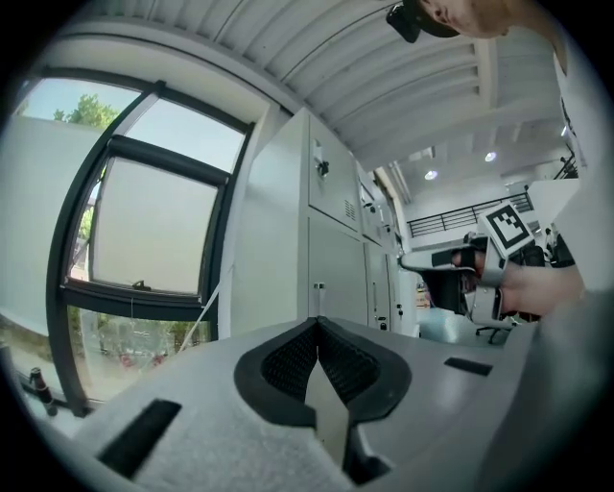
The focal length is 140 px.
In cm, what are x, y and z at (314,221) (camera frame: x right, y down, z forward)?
(0.9, -5.9, 34.1)

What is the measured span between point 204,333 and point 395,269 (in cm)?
122.8

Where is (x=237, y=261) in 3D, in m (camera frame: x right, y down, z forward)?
(-0.291, 0.063, 0.542)

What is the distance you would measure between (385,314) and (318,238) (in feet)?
1.756

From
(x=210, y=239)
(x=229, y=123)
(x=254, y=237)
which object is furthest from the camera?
(x=229, y=123)

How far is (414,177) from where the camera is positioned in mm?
5011

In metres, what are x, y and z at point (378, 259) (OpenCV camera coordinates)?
(0.309, 0.062, 0.621)

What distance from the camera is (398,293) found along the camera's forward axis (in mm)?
824

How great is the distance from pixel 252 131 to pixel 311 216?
1.254m

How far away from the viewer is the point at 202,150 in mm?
822

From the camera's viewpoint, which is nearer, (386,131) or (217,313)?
(217,313)

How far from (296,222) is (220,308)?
69.0cm

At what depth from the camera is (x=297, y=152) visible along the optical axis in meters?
0.367

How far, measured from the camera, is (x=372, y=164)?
1625mm

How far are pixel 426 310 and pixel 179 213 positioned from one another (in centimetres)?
499.7

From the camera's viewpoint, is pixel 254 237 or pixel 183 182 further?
pixel 183 182

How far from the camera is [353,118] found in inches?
50.14

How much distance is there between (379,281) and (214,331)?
886 mm

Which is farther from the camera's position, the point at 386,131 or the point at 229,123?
the point at 386,131

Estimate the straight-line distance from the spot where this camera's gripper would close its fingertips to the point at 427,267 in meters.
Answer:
0.164

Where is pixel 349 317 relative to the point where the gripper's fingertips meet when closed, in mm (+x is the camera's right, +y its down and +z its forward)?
(102, 147, 266)

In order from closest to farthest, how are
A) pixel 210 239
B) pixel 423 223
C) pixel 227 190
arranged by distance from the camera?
pixel 210 239, pixel 227 190, pixel 423 223

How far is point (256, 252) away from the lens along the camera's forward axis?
16.60 inches

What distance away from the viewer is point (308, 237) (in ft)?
1.036

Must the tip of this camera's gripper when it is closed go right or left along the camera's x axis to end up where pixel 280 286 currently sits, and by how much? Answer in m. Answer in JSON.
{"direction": "left", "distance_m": 0.072}

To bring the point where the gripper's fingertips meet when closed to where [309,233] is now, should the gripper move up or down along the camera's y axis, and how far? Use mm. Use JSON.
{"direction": "up", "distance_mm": 83}

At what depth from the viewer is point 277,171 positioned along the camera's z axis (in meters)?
0.432
